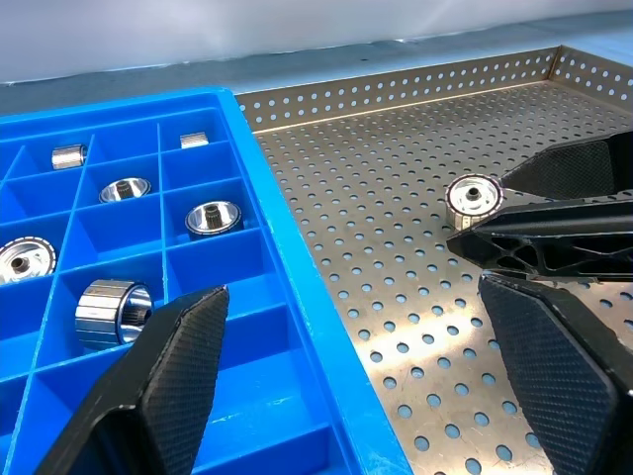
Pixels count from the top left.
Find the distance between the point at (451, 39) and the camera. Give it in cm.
59.1cm
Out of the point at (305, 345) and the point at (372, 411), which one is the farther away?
The point at (305, 345)
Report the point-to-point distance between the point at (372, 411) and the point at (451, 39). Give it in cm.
62.2cm
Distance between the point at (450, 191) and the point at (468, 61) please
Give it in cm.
28.3cm
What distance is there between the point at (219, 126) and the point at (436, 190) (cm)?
18.3cm
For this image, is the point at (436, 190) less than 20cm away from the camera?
No
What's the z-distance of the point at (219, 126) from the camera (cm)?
29.6cm
